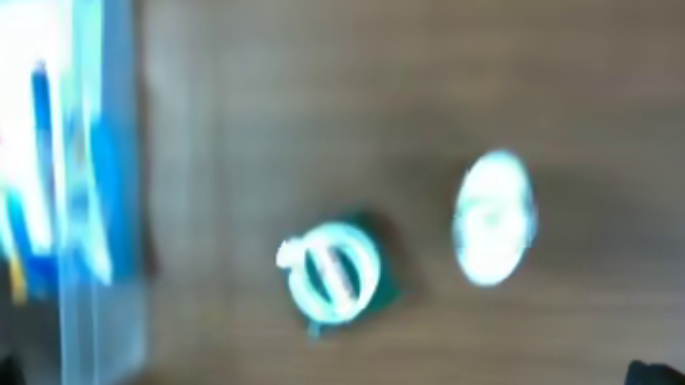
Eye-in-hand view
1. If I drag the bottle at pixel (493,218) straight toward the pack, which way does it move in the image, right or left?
left
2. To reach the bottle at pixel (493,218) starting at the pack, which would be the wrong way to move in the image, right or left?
left
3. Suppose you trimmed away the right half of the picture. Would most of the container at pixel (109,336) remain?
yes
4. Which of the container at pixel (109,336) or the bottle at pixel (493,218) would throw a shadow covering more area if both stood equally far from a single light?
the container
